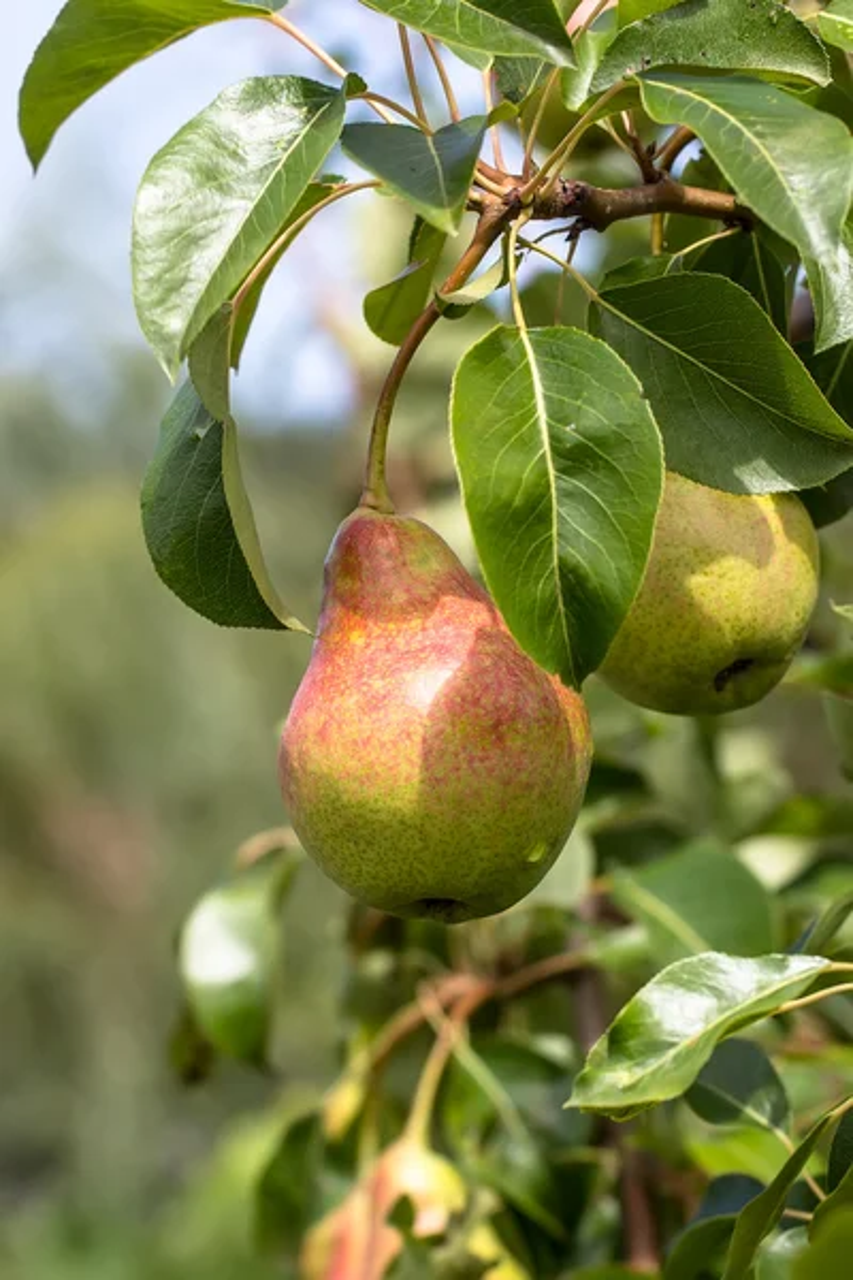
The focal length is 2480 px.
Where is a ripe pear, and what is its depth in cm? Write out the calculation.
Pixel: (425, 734)
Endpoints: (369, 508), (472, 914)
Size in pixels = √((472 - 369)² + (914 - 508)²) = 419 px
Real size ≈ 9.1 cm
Depth = focal length · real size / size in pixels = 2480 · 9.1 / 419 = 53.9 cm
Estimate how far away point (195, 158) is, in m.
0.517
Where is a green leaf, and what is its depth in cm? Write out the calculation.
Pixel: (557, 489)
Endpoints: (536, 331), (578, 681)
Size in pixels = √((578 - 536)² + (681 - 331)²) = 353 px
Real size ≈ 7.3 cm
Depth = focal length · real size / size in pixels = 2480 · 7.3 / 353 = 51.3 cm
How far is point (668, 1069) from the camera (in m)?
0.516
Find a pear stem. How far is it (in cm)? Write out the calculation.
Pixel: (412, 346)
Endpoints: (361, 504), (510, 193)
Size in pixels = √((510 - 361)² + (504 - 193)²) = 345 px
Real size ≈ 7.6 cm
Depth = focal length · real size / size in pixels = 2480 · 7.6 / 345 = 54.6 cm
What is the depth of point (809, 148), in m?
0.480
